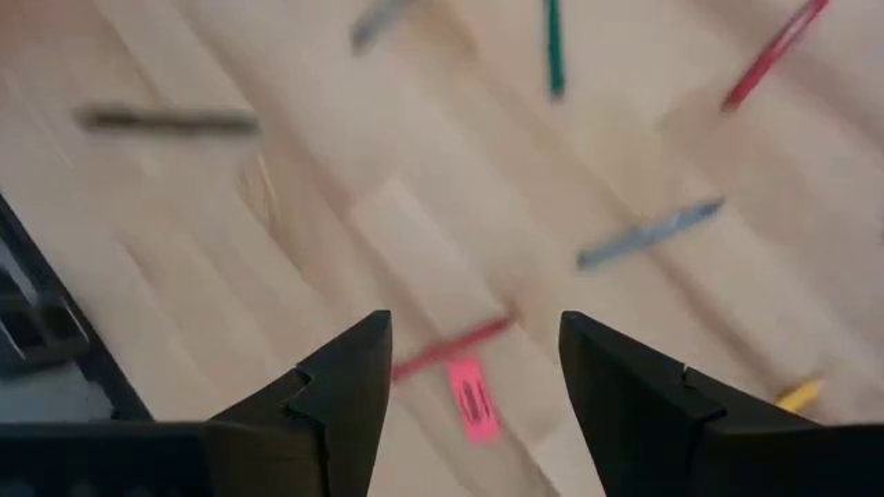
the pink eraser max extent (mm): 52
the pink eraser width (real) (mm): 20
